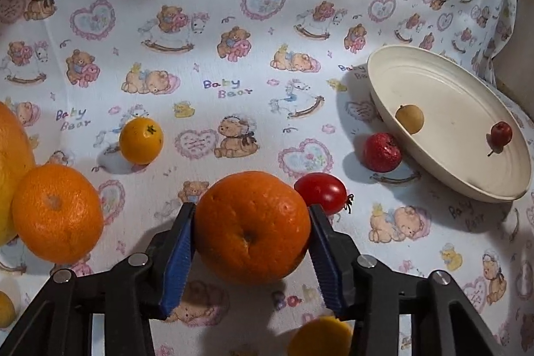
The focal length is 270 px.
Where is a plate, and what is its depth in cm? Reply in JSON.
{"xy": [467, 172], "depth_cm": 15.8}
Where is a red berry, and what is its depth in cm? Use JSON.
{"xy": [381, 152], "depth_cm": 15.0}
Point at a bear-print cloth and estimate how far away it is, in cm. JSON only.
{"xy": [207, 68], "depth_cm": 21.9}
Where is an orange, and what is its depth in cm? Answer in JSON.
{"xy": [252, 226], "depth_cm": 9.4}
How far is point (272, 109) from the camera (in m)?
0.197
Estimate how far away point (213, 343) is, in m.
0.093
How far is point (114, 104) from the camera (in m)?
0.194
